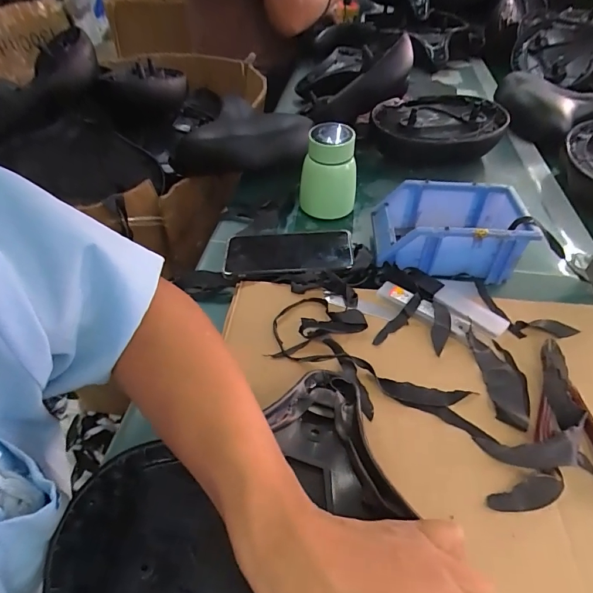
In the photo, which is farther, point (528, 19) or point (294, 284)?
point (528, 19)

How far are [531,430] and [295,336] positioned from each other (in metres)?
0.232

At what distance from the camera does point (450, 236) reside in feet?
1.531

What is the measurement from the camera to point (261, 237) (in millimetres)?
556

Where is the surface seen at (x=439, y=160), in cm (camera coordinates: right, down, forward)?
(25.9, -24.7, 73.0)

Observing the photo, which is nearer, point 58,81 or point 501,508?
point 501,508

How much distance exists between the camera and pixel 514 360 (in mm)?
411

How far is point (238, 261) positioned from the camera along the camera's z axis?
0.525m

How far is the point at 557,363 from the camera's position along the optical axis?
39.8 cm

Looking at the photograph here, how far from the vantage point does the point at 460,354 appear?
41.6 centimetres

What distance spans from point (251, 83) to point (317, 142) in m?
0.592

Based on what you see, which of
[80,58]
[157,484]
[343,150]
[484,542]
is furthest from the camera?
[80,58]

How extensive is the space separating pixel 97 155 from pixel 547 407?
0.774m

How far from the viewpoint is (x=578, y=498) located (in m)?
0.316

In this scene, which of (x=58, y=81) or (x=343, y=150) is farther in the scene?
(x=58, y=81)

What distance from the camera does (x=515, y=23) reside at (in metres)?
1.291

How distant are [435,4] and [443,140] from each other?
1184 mm

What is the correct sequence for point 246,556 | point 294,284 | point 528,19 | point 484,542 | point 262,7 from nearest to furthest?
1. point 246,556
2. point 484,542
3. point 294,284
4. point 262,7
5. point 528,19

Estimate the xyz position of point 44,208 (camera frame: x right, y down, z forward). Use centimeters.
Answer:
(-14.0, -4.8, 22.3)

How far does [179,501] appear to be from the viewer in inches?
10.16

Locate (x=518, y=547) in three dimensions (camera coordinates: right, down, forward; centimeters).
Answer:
(16.2, 18.3, 29.5)

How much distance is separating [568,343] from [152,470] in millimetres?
422

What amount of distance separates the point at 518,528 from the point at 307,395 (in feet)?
0.606
